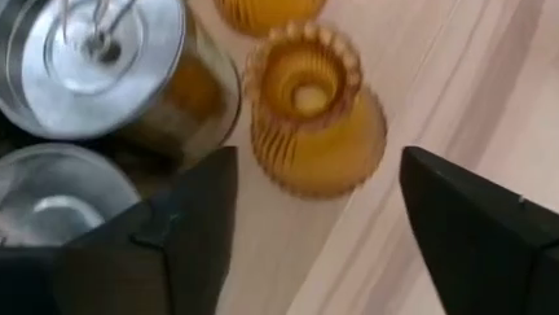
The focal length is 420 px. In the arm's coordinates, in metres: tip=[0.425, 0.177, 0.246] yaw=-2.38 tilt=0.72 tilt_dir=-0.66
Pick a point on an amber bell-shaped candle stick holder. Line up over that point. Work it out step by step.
Amber bell-shaped candle stick holder: pixel (320, 123)
Where the gripper would land: (335, 210)
Error right in the picture ≈ -0.002 m
Error up in the picture ≈ 0.021 m
Picture right, in the arm's axes = (cos(yaw), sin(yaw)) = (cos(-2.38), sin(-2.38)) = (-0.724, -0.690)
Picture up, in the arm's axes = (-sin(yaw), cos(yaw)) = (0.690, -0.724)
Move = error right · picture right + error up · picture up = -0.002 · (-0.724, -0.690) + 0.021 · (0.690, -0.724) = (0.016, -0.014) m
Target = tip + move = (0.425, 0.177) + (0.016, -0.014) = (0.441, 0.163) m
Distance to move = √(0.016² + (-0.014)²) = 0.021 m
Lined up before moving (within 0.02 m)? 0.021 ≥ 0.02, so no
